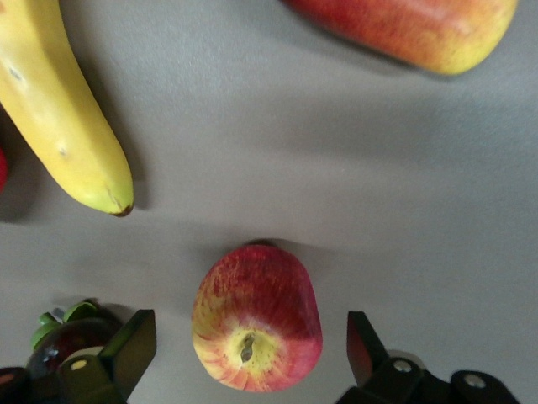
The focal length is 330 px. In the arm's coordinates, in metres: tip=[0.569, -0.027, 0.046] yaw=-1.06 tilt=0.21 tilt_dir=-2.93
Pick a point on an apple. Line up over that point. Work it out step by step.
Apple: at (256, 318)
Going straight down, the gripper lands at: (251, 328)
Offset right in the image ~ 0.004 m
Offset up in the image ~ 0.014 m
Image right, in the arm's axes = (cos(yaw), sin(yaw)) = (cos(-1.06), sin(-1.06)) = (0.489, -0.872)
Image up, in the arm's axes = (-sin(yaw), cos(yaw)) = (0.872, 0.489)
Move = offset right * image right + offset up * image up = 0.004 * (0.489, -0.872) + 0.014 * (0.872, 0.489) = (0.014, 0.003) m
Goal = tip + move = (0.569, -0.027) + (0.014, 0.003) = (0.583, -0.024) m
Length of the move = sqrt(0.014**2 + 0.003**2) = 0.014 m
Lined up to begin with (within 0.02 m)? 0.014 < 0.02, so yes
